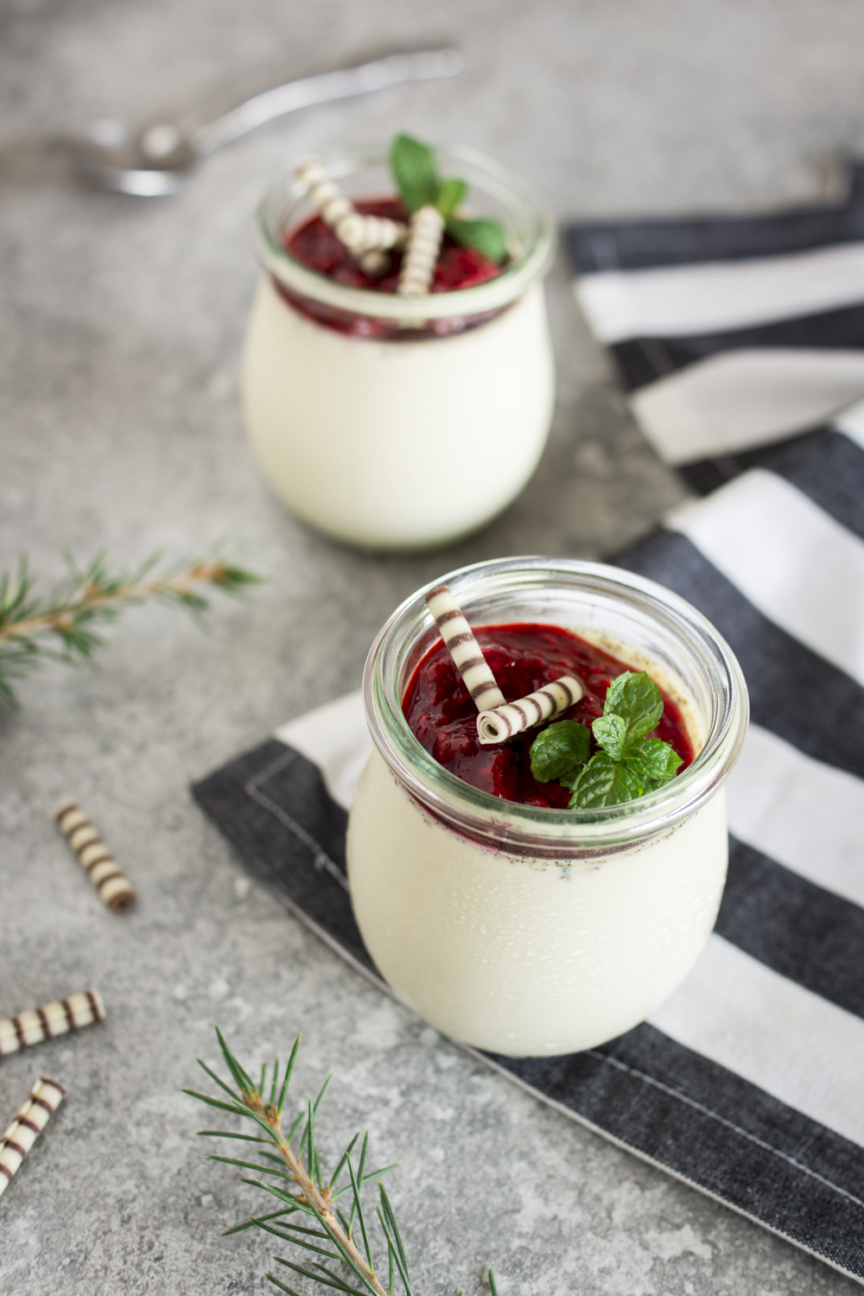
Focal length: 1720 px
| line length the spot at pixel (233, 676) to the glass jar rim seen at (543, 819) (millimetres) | 142 |
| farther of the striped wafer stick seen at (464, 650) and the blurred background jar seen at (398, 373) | blurred background jar |
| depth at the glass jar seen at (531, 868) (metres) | 0.282 |
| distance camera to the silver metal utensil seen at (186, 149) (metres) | 0.539 |
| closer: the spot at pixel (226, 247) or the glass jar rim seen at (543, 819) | glass jar rim seen at (543, 819) |
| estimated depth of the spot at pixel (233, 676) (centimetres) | 39.9 |
